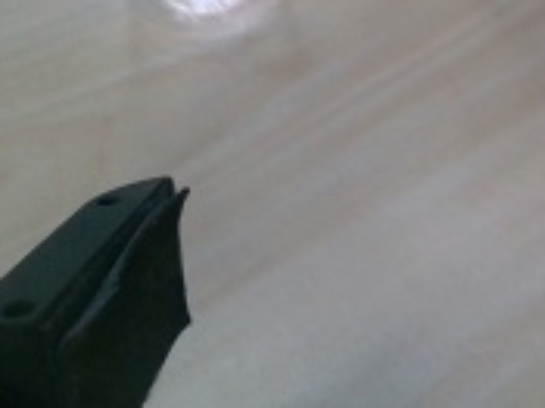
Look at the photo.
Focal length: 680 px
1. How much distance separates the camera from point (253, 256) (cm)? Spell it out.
Seventeen centimetres.
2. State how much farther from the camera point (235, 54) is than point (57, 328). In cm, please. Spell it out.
Thirteen centimetres.
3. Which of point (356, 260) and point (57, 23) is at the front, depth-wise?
Point (356, 260).
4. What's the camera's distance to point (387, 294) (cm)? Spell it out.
Sixteen centimetres.
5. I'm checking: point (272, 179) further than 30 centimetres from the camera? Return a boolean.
False
